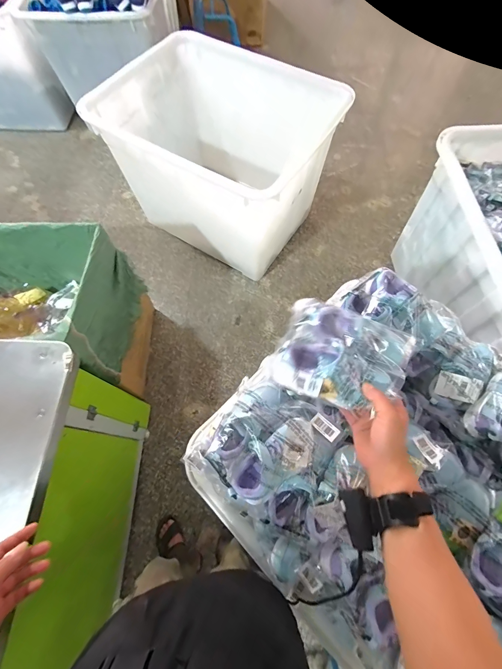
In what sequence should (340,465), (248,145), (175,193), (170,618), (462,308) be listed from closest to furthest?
(170,618) → (340,465) → (462,308) → (175,193) → (248,145)

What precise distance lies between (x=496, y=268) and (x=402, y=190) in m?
1.28

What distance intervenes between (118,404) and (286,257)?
115.7cm

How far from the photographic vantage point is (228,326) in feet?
5.20

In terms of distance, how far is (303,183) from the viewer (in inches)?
53.11

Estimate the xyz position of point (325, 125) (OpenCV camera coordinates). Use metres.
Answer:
(0.280, -0.783, 1.116)

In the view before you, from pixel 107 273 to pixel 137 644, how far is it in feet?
3.17

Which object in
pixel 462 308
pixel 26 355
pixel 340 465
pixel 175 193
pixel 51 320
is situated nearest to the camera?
pixel 340 465

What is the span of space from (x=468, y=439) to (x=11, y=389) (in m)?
1.01

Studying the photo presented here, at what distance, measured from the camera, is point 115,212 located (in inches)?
73.01

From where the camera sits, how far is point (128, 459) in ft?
3.56

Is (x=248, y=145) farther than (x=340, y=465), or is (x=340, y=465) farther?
(x=248, y=145)

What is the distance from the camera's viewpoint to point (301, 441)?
526 mm

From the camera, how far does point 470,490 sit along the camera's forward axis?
55.3 centimetres

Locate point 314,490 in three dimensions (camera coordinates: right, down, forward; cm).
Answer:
(11.1, 27.5, 52.6)

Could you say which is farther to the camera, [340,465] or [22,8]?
[22,8]

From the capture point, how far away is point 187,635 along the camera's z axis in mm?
323

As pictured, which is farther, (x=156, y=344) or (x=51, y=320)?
(x=156, y=344)

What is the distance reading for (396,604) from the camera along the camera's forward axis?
1.068 feet

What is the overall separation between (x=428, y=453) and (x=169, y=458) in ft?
3.53

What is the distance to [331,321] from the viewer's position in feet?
1.64

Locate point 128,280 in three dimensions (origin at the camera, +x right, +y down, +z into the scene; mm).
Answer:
(-489, -217, 1192)

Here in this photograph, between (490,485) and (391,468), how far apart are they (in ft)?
1.27
